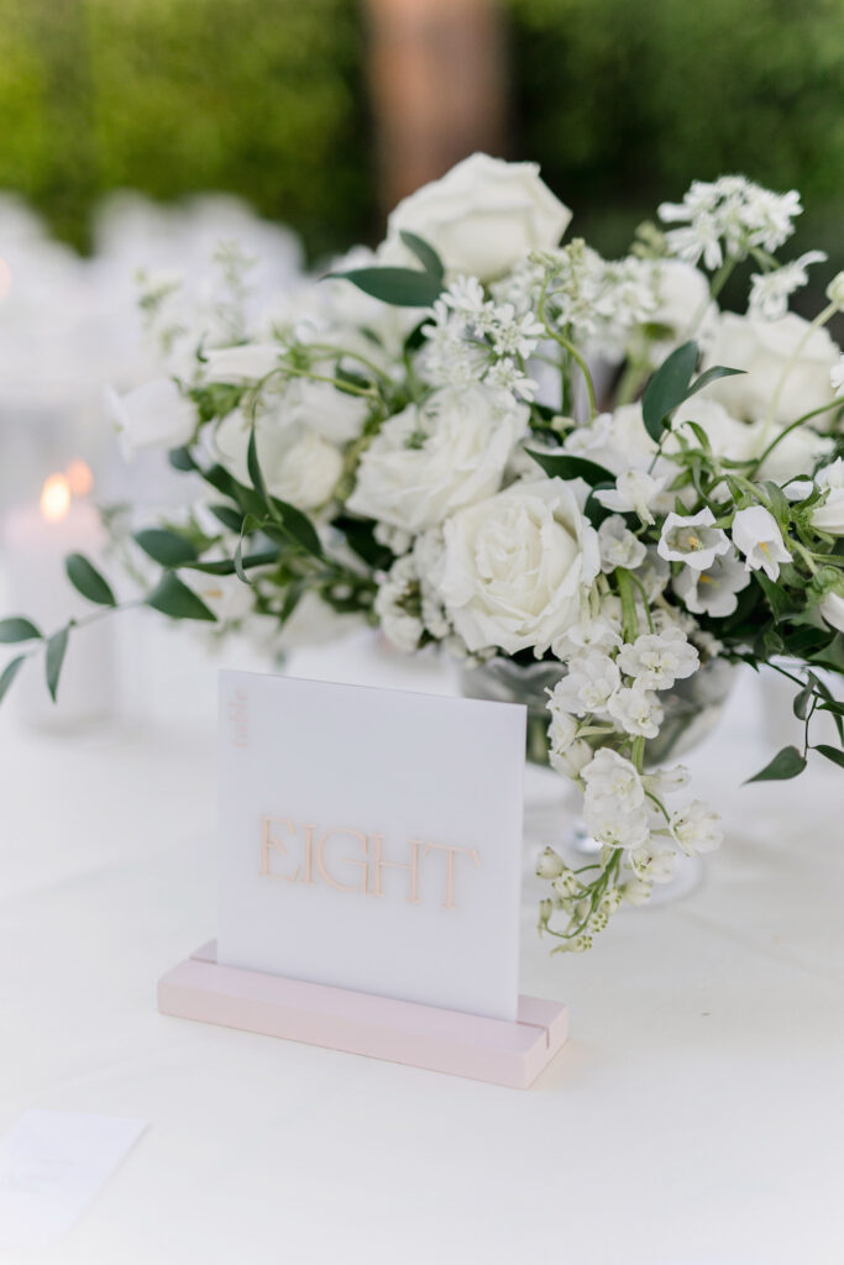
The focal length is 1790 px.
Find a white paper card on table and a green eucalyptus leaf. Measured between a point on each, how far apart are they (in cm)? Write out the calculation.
White paper card on table: at (372, 839), depth ≈ 72.0 cm
Green eucalyptus leaf: at (394, 284), depth ≈ 77.6 cm
Offset across the image ≈ 23.4 cm
Depth offset = 77.6 - 72.0 = 5.6 cm
Distance = sqrt(offset across the image^2 + depth offset^2) = sqrt(23.4^2 + 5.6^2) = 24.1 cm
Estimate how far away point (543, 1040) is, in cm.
70.3
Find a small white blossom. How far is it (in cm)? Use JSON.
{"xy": [729, 220], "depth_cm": 78.1}
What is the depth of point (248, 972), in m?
0.75
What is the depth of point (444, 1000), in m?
0.72
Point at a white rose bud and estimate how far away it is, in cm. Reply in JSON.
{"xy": [506, 572], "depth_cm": 71.6}
